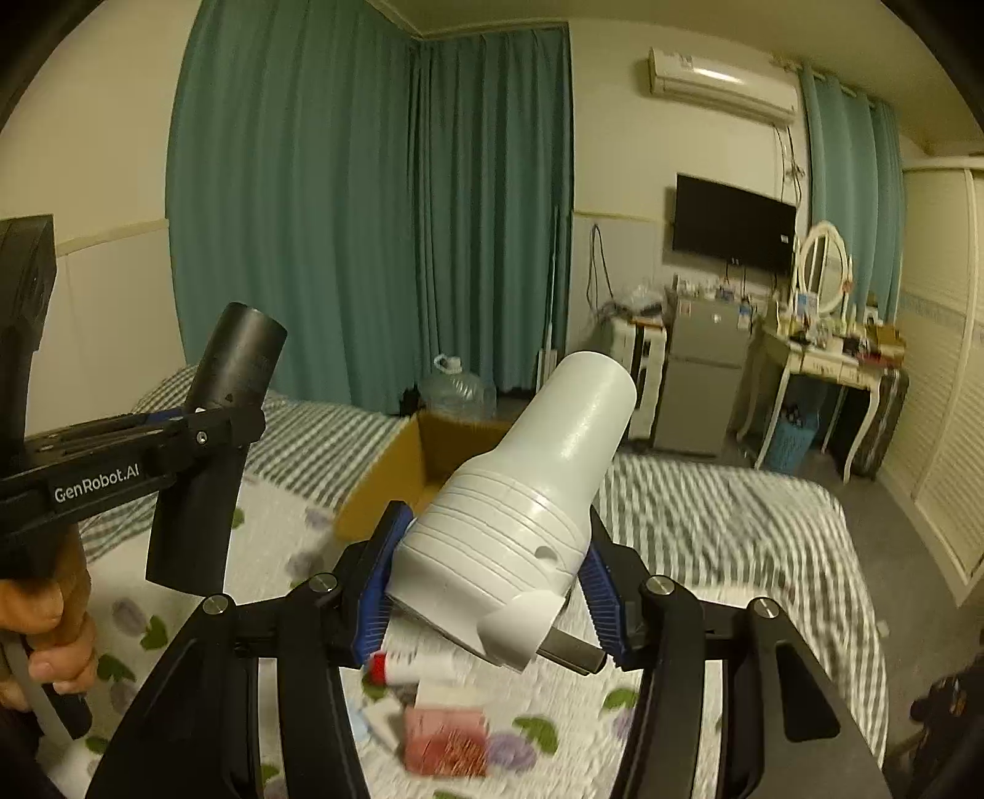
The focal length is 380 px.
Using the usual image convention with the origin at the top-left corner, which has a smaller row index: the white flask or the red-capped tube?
the white flask

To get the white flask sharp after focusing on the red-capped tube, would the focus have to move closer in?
yes

